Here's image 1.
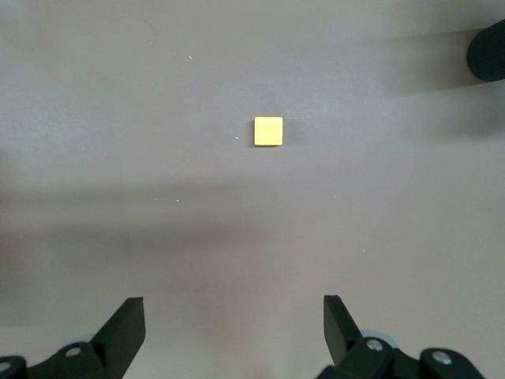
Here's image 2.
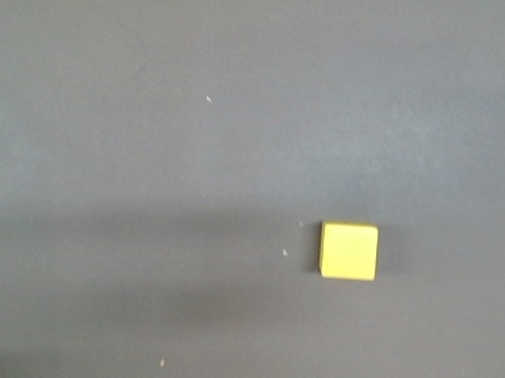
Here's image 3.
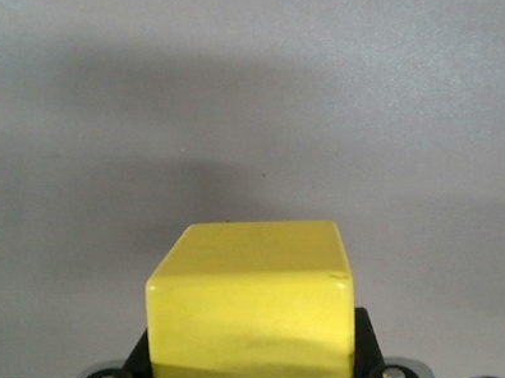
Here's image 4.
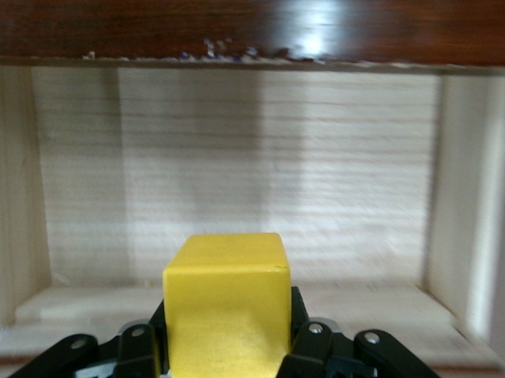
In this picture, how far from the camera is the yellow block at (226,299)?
Close to 5 in.
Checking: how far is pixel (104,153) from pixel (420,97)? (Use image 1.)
Straight line: 24 in.
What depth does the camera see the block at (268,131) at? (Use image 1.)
I'd say 21 in.
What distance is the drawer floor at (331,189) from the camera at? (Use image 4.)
Maybe 9 in.
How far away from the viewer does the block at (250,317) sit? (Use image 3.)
Around 5 in.
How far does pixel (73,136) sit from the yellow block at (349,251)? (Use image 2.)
They're about 12 in apart.
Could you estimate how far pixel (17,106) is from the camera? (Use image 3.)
Close to 11 in.
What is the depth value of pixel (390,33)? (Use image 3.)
About 10 in.
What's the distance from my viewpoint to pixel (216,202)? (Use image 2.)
Maybe 20 in.
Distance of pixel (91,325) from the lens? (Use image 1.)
26 in.
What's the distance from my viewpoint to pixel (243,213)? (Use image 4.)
Roughly 9 in.
